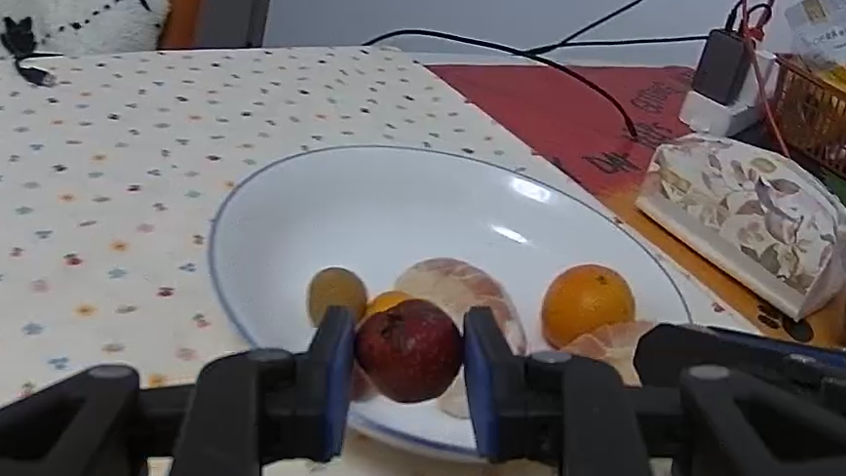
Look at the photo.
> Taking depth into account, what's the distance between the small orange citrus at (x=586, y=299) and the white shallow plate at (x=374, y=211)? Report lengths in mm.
It comes to 115mm.
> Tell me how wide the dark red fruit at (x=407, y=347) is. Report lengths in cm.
Probably around 2.0cm.
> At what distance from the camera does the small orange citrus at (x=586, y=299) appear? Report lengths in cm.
Maybe 29.1cm.
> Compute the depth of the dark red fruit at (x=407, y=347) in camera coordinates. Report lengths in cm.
The camera is 13.7cm from the dark red fruit at (x=407, y=347).
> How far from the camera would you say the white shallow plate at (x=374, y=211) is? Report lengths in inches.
Roughly 13.9in from the viewpoint.
